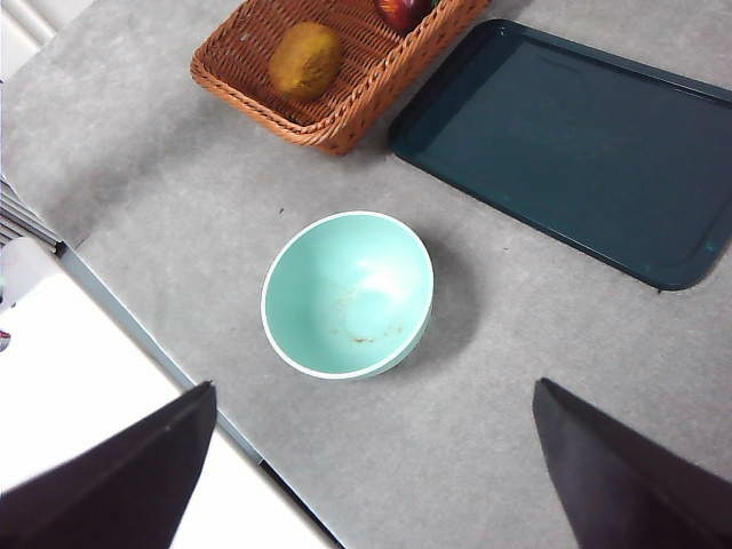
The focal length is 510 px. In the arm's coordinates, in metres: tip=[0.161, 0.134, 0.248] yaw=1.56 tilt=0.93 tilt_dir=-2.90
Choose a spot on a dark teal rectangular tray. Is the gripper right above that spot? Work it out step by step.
Dark teal rectangular tray: at (603, 149)
Going straight down, the gripper lands at: (489, 500)
Gap right in the image ≈ 0.108 m
Gap up in the image ≈ 0.238 m
Image right, in the arm's axes = (cos(yaw), sin(yaw)) = (cos(1.56), sin(1.56)) = (0.011, 1.000)
Image up, in the arm's axes = (-sin(yaw), cos(yaw)) = (-1.000, 0.011)
Move = gap right × image right + gap up × image up = 0.108 × (0.011, 1.000) + 0.238 × (-1.000, 0.011) = (-0.237, 0.111) m
Target = tip + move = (0.161, 0.134) + (-0.237, 0.111) = (-0.076, 0.245) m
Distance to move = √((-0.237)² + 0.111²) = 0.262 m
Lined up (within 0.02 m)? 0.262 ≥ 0.02, so no
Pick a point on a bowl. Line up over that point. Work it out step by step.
Bowl: at (347, 294)
Going straight down, the gripper lands at: (489, 500)
Gap right in the image ≈ -0.094 m
Gap up in the image ≈ 0.146 m
Image right, in the arm's axes = (cos(yaw), sin(yaw)) = (cos(1.56), sin(1.56)) = (0.011, 1.000)
Image up, in the arm's axes = (-sin(yaw), cos(yaw)) = (-1.000, 0.011)
Move = gap right × image right + gap up × image up = -0.094 × (0.011, 1.000) + 0.146 × (-1.000, 0.011) = (-0.147, -0.092) m
Target = tip + move = (0.161, 0.134) + (-0.147, -0.092) = (0.014, 0.042) m
Distance to move = √((-0.147)² + (-0.092)²) = 0.173 m
Lined up before the move (within 0.02 m)? 0.173 ≥ 0.02, so no
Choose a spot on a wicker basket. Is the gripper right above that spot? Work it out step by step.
Wicker basket: at (334, 114)
Going straight down, the gripper lands at: (489, 500)
Gap right in the image ≈ -0.084 m
Gap up in the image ≈ 0.266 m
Image right, in the arm's axes = (cos(yaw), sin(yaw)) = (cos(1.56), sin(1.56)) = (0.011, 1.000)
Image up, in the arm's axes = (-sin(yaw), cos(yaw)) = (-1.000, 0.011)
Move = gap right × image right + gap up × image up = -0.084 × (0.011, 1.000) + 0.266 × (-1.000, 0.011) = (-0.267, -0.081) m
Target = tip + move = (0.161, 0.134) + (-0.267, -0.081) = (-0.106, 0.053) m
Distance to move = √((-0.267)² + (-0.081)²) = 0.279 m
Lined up (within 0.02 m)? 0.279 ≥ 0.02, so no
